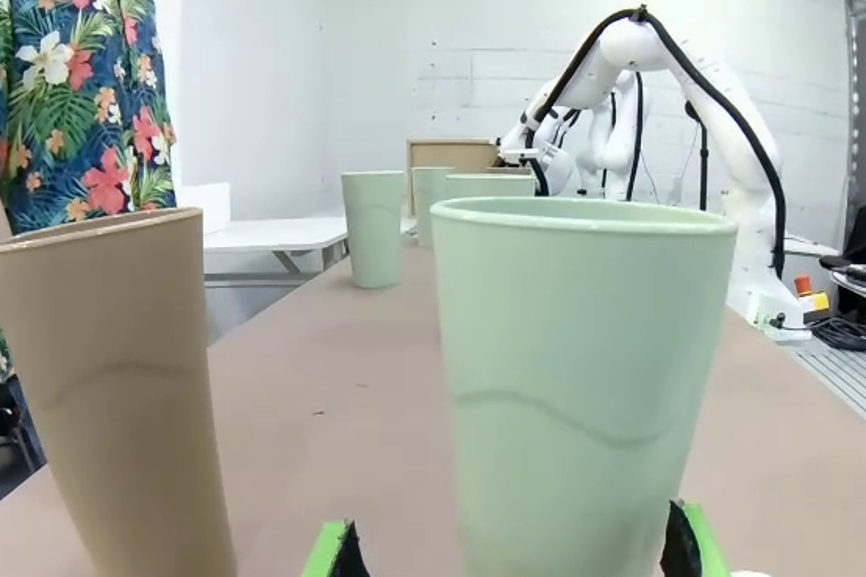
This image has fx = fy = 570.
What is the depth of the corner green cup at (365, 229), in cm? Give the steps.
True span ≈ 7.2 cm
Edge pixels: (347, 229), (399, 229)
Span in pixels = 399 - 347 = 52 px
Distance from the camera = focal length * true span / span in pixels = 570 * 7.2 / 52 = 78.9 cm
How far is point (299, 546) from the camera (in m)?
0.262
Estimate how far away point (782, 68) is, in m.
3.037
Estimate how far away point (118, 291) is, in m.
0.155
